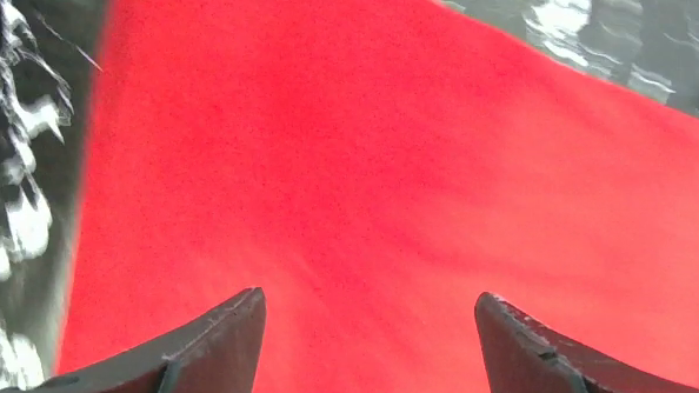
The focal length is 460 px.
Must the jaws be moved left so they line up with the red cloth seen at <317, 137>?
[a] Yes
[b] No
a
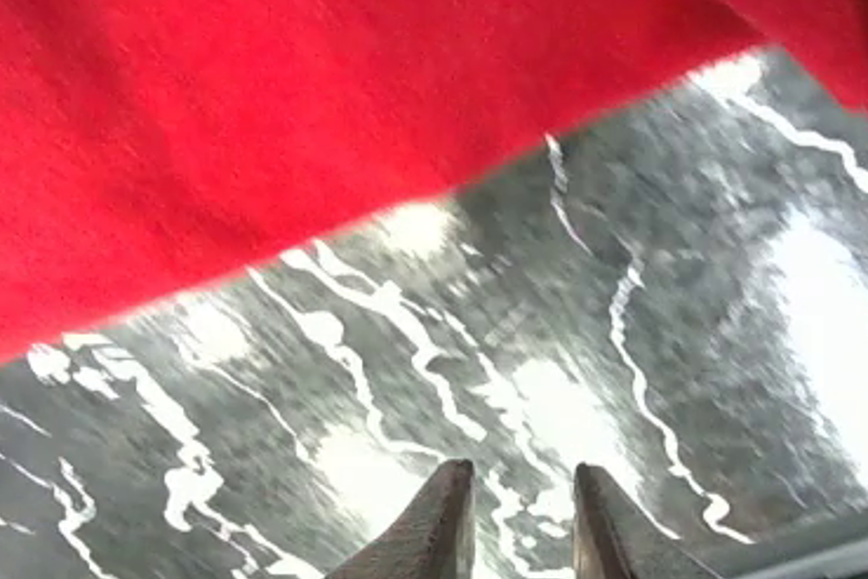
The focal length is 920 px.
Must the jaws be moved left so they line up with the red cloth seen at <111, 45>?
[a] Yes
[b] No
a
